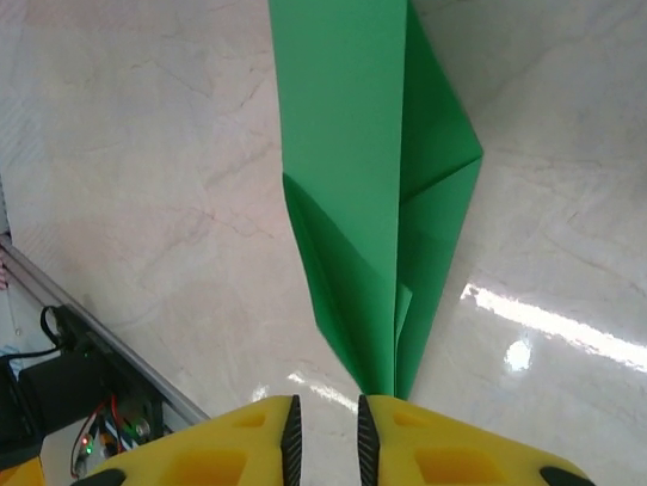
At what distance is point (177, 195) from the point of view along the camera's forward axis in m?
0.295

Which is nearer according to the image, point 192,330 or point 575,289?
point 575,289

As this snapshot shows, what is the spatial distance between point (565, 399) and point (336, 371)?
10.7 centimetres

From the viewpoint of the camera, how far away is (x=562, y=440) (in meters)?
0.161

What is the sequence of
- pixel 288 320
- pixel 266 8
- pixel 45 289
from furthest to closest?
pixel 45 289 > pixel 288 320 > pixel 266 8

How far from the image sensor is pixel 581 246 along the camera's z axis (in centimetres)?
14.4

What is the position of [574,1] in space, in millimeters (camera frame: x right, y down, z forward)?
(70, -67, 130)

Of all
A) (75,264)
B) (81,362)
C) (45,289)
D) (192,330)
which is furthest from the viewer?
(45,289)

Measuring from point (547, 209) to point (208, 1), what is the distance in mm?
190

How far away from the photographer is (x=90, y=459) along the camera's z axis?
0.468 m

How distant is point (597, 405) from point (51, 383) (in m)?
0.406

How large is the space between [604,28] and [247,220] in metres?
0.177

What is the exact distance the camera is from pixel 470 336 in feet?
0.579

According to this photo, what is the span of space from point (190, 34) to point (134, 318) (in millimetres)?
234

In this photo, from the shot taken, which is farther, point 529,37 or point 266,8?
point 266,8

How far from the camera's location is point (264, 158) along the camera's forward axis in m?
0.232

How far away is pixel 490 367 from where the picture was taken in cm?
17.4

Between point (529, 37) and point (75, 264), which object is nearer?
point (529, 37)

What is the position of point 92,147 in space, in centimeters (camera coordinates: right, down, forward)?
(-18.0, -7.4, 36.3)

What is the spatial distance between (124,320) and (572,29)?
0.380 meters

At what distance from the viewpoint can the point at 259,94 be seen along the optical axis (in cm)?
22.4

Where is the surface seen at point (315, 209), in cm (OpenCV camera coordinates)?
(-0.3, -1.4, 19.9)

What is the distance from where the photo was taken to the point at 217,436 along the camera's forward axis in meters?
0.072
